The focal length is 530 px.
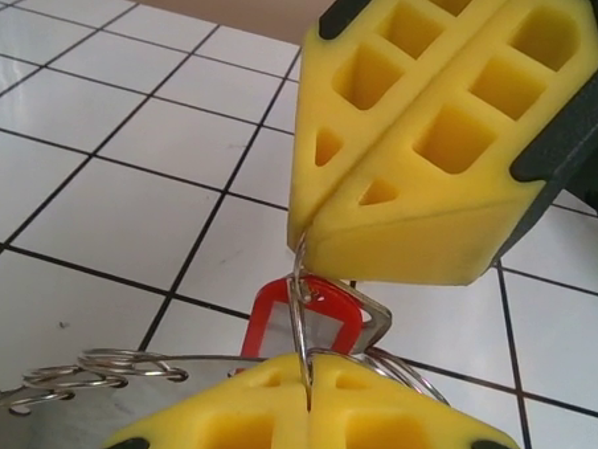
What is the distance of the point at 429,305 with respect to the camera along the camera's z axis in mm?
327

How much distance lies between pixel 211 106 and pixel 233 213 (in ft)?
0.465

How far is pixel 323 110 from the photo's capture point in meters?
0.090

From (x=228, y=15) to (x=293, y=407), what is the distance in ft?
2.109

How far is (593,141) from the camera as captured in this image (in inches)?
3.27

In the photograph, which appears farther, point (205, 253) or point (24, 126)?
point (24, 126)

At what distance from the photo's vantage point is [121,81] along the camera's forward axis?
0.460 m

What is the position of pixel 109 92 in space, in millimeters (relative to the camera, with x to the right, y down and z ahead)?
(-163, -114, 442)

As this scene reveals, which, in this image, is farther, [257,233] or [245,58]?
[245,58]

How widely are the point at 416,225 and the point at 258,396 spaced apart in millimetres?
36

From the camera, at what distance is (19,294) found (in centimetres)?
27.8

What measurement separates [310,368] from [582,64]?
66 mm

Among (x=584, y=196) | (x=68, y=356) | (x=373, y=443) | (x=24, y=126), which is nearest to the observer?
(x=373, y=443)

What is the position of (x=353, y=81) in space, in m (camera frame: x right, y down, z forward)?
(0.010, -0.027, 0.098)

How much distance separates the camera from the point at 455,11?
0.099 m

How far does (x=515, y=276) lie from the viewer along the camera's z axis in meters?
0.363

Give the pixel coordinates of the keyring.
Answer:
(300, 327)

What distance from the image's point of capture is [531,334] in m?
0.325
